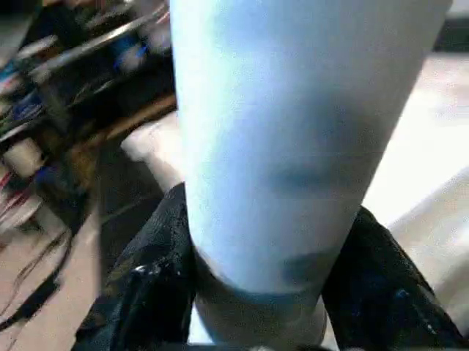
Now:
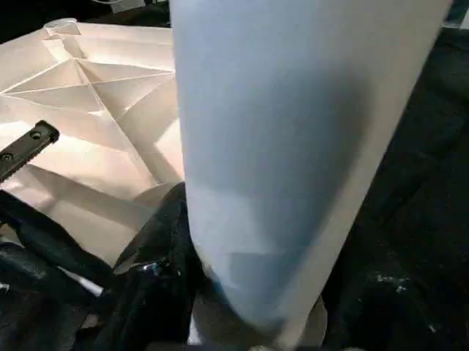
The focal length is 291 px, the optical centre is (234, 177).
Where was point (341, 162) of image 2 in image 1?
moved
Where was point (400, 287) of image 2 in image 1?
on the gripper
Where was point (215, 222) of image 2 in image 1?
moved
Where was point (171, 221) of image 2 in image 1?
on the gripper
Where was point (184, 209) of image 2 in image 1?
on the gripper
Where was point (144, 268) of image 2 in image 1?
on the gripper
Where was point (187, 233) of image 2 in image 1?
on the gripper
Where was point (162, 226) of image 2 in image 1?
on the gripper
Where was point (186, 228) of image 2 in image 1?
on the gripper
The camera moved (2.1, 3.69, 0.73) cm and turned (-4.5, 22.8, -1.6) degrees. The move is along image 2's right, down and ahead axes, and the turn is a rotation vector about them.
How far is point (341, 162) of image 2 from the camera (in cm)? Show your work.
Match in image 1: it moved, so can't triangulate
Depth ≈ 4.9 cm
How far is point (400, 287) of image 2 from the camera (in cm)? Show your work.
Match in image 1: it moves with the camera, so can't triangulate
Depth ≈ 5.7 cm
